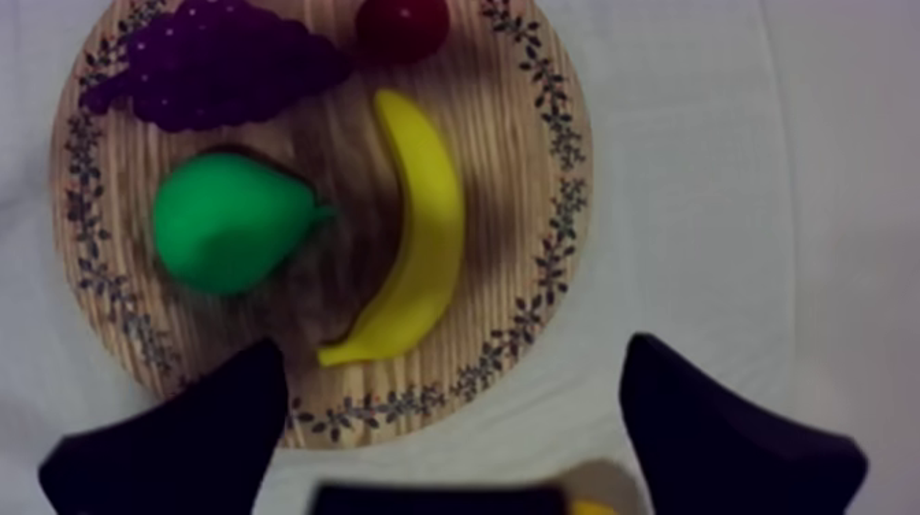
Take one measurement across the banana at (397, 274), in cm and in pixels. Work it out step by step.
Physical span ≈ 12.2 cm
Edge pixels: (378, 360), (431, 123)
Span in pixels = √((431 - 378)² + (360 - 123)²) = 243 px
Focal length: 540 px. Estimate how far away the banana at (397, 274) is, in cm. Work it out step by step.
Distance = focal length × physical span / span in pixels = 540 × 12.2 / 243 = 27.1 cm
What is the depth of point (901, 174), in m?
0.324
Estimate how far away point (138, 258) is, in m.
0.231
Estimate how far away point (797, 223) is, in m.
0.397
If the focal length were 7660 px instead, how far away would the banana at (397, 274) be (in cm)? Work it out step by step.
Distance = focal length × physical span / span in pixels = 7660 × 12.2 / 243 = 384.6 cm
